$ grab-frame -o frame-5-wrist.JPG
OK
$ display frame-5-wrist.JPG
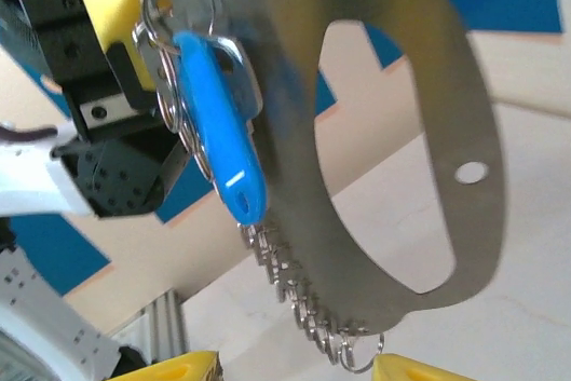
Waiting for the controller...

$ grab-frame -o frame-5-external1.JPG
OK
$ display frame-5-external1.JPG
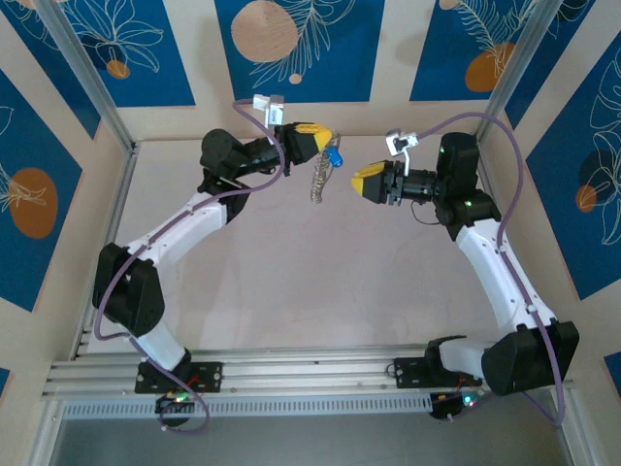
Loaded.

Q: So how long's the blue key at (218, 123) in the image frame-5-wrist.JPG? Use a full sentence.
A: In real life, the blue key at (218, 123) in the image frame-5-wrist.JPG is about 4.9 centimetres long.
